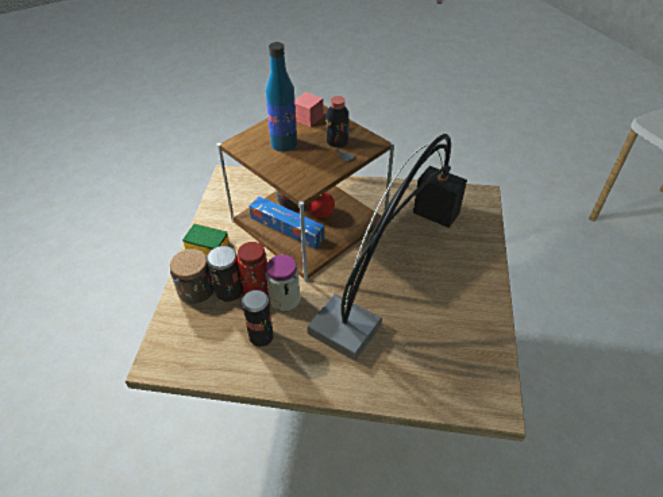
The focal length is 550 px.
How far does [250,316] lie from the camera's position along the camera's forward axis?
108.5 cm

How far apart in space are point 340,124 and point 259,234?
35.4 cm

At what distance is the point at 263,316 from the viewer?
1092 mm

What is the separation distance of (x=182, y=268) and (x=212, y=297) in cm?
11.1

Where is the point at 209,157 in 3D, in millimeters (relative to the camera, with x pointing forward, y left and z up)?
(2586, 573, 429)

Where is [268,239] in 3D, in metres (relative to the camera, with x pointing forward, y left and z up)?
(1.361, 0.157, 0.022)

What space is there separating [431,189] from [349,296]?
1.283 ft

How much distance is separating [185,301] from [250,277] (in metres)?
0.18

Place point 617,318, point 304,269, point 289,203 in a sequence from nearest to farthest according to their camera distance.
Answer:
1. point 304,269
2. point 289,203
3. point 617,318

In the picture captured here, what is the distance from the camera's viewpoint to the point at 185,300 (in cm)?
123.2

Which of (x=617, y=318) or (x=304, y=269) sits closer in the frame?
(x=304, y=269)

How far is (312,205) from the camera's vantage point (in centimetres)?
137.6

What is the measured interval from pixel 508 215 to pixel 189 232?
4.733 feet

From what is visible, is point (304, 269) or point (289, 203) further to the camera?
point (289, 203)

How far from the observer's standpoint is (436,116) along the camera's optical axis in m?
2.79

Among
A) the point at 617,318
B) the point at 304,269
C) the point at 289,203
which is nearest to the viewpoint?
the point at 304,269

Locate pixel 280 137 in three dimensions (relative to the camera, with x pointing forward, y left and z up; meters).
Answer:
(1.195, 0.112, 0.241)

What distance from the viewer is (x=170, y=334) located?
1.19m

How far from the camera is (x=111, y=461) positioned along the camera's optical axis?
5.263 feet

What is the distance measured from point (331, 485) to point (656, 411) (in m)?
1.01

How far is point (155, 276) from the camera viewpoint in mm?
2091

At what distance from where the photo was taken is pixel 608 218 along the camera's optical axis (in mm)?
2297
